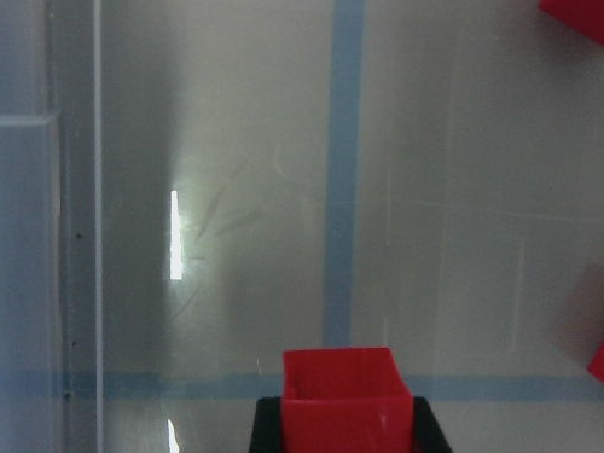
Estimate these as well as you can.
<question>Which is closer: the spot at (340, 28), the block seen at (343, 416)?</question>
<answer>The block seen at (343, 416) is closer.</answer>
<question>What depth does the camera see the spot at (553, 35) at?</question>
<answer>Looks like 18.4 cm.</answer>
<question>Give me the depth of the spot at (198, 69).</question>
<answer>It's 18.1 cm away.</answer>
